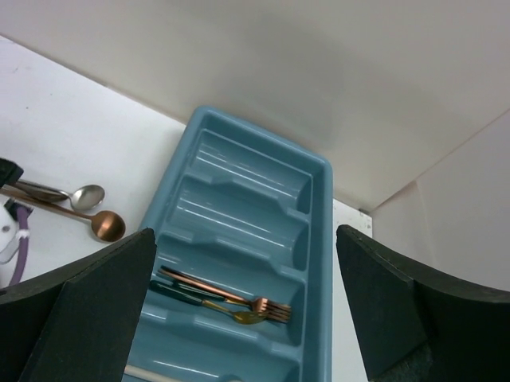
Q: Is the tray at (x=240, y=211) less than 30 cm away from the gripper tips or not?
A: No
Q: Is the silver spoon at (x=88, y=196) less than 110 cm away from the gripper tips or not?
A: Yes
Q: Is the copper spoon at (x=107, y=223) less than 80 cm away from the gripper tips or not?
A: Yes
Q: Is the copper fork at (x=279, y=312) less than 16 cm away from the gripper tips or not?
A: No
